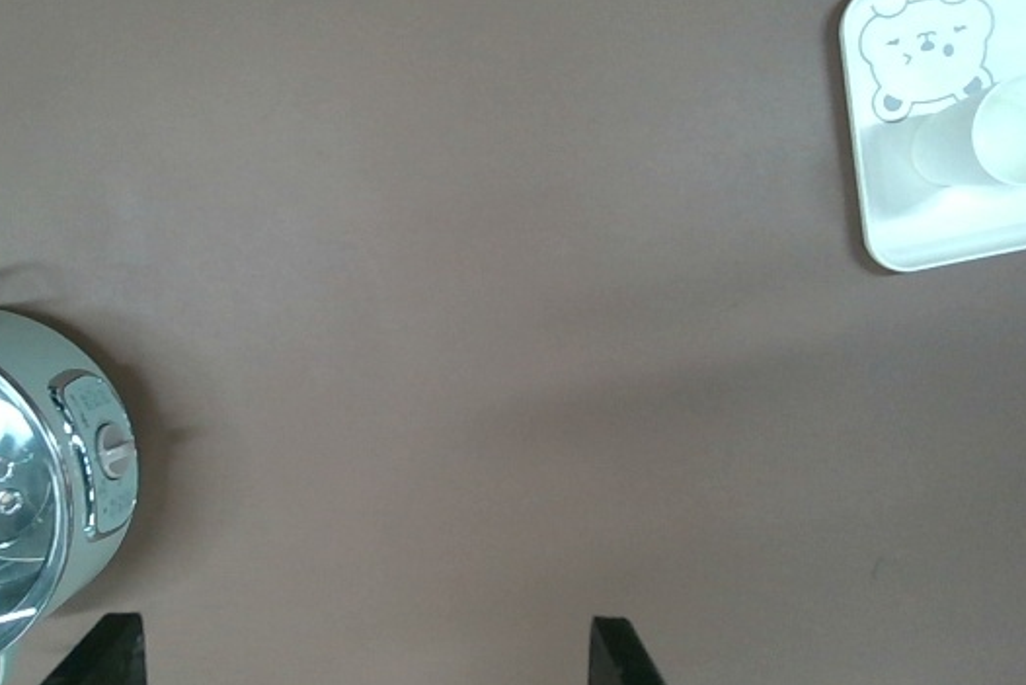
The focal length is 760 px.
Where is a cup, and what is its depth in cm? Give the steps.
Location: (974, 143)
Edges: (971, 98), (971, 184)
Size in pixels = 184 − 98 = 86 px
Physical size ≈ 6.0 cm
Distance = focal length × physical size ÷ size in pixels = 760 × 6.0 ÷ 86 = 53.0 cm
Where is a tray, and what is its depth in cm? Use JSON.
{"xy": [939, 36], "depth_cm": 57.7}
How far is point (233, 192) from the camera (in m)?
0.60
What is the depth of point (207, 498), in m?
0.63
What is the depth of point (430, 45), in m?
0.58
